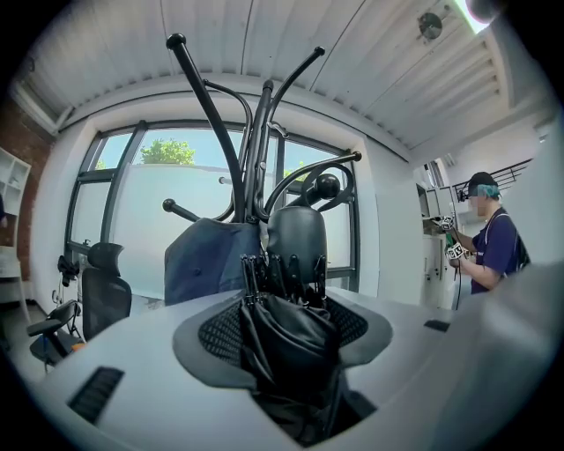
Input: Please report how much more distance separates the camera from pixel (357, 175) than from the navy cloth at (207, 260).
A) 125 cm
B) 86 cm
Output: A
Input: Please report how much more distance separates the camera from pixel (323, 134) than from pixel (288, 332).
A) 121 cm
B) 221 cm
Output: A
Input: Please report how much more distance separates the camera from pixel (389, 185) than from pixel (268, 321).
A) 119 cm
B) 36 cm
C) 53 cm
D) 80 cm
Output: A
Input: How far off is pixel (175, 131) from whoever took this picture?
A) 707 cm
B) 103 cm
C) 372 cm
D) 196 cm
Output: B
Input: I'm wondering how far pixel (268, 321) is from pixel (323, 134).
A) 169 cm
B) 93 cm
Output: A
